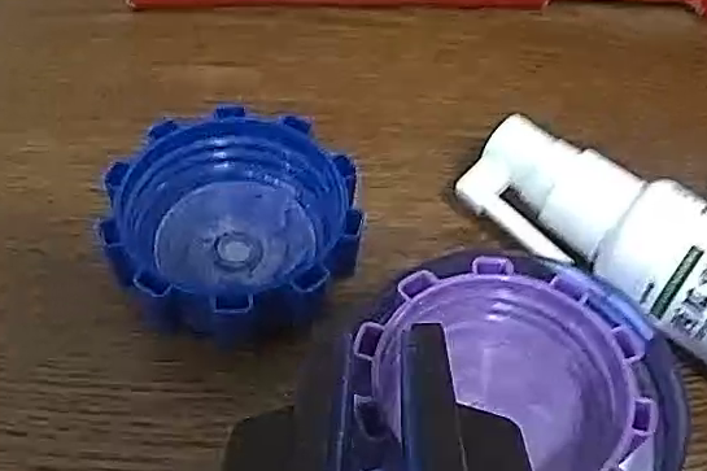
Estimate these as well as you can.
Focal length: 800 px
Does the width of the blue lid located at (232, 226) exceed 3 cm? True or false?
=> true
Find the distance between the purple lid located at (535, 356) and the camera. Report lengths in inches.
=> 5.6 in
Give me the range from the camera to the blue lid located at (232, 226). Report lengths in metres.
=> 0.166 m
